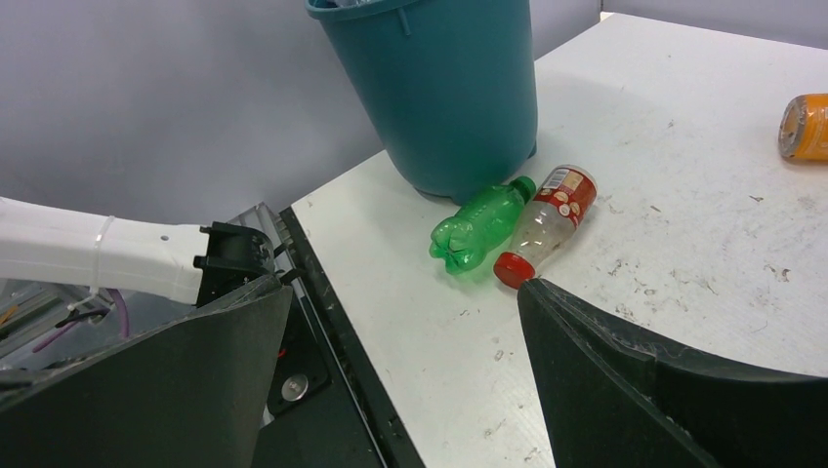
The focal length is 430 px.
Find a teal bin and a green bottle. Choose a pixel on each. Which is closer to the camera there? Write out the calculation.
Teal bin: at (435, 54), depth ≈ 39.5 cm
Green bottle: at (470, 233), depth ≈ 43.8 cm
Depths: 39.5 < 43.8
Closer: teal bin
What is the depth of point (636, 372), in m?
0.075
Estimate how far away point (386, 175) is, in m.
0.663
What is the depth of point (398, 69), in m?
0.409
